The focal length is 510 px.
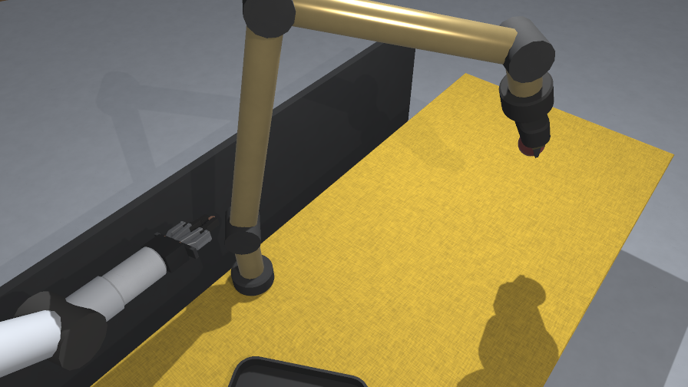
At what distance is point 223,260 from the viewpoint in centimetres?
129.8

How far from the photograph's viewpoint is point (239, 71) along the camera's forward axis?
2.639 metres

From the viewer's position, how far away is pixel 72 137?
227.0 cm

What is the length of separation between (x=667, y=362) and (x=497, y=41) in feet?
4.418

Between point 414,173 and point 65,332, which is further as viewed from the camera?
point 414,173

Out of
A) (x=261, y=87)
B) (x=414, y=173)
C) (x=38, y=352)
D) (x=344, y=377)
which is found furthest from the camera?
(x=414, y=173)

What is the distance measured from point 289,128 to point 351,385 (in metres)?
0.650

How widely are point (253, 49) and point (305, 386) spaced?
53.7 cm

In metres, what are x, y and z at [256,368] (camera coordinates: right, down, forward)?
(-0.147, 0.294, 0.862)

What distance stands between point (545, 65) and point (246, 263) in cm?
58.1

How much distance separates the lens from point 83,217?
193.5cm

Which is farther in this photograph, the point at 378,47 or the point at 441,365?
the point at 378,47

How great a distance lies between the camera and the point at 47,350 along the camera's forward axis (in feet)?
1.841

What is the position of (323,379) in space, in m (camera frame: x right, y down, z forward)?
(-0.034, 0.307, 0.848)

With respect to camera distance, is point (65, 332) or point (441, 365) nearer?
point (65, 332)

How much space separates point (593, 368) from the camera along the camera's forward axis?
1.502 meters

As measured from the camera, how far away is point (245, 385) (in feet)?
2.760

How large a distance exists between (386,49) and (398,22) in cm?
85.9

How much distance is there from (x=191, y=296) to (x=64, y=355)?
68.2 cm

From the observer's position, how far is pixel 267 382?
845 millimetres

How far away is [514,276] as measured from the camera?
0.995m

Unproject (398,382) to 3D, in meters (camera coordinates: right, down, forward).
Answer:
(0.089, 0.312, 0.846)

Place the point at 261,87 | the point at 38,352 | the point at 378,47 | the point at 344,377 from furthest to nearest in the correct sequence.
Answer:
the point at 378,47 → the point at 344,377 → the point at 261,87 → the point at 38,352
